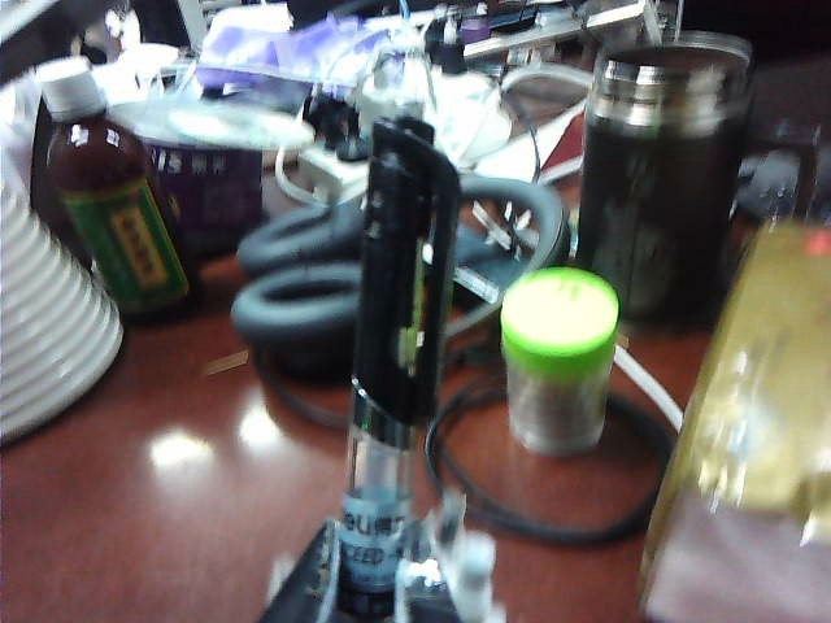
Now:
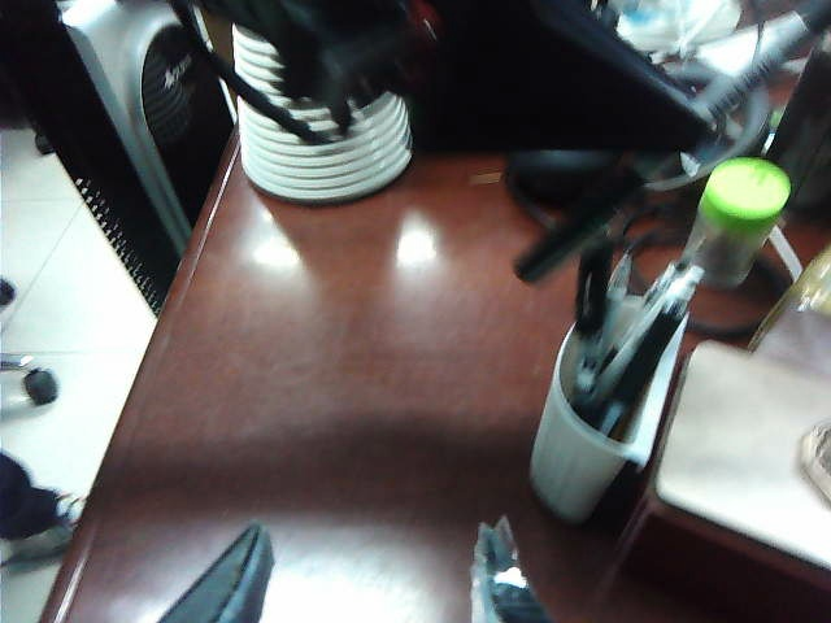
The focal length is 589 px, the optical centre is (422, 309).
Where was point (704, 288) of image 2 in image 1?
[550, 461]
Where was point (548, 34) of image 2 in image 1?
moved
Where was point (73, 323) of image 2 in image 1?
out of view
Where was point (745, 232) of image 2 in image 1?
[580, 372]
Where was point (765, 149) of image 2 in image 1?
[573, 253]
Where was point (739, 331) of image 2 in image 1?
[618, 528]
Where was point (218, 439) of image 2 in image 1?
out of view
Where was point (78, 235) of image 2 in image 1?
out of view
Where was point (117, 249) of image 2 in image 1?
out of view
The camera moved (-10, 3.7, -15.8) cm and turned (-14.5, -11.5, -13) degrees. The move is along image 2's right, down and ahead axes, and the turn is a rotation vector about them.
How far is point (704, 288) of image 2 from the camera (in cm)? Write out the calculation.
Same point in image 1: (550, 461)
Lens distortion: small
With the camera's turn undone = (550, 461) rotated by (14.5, 11.5, 13) degrees = (650, 353)
Parallax in y = 353 - 288 = 65 px
Pixels from centre = 353 - 309 = 44 px
Depth = (focal length * move down - pixels from centre * move ahead) / parallax = (589 * 3.7 - 44 * (-15.8)) / 65 = (2179.3 - (-695.2)) / 65 = 2874.5 / 65 = 44.2 cm
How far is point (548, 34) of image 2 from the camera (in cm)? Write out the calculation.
Same point in image 1: it moved, so can't triangulate
Depth by eye: about 15.8 cm
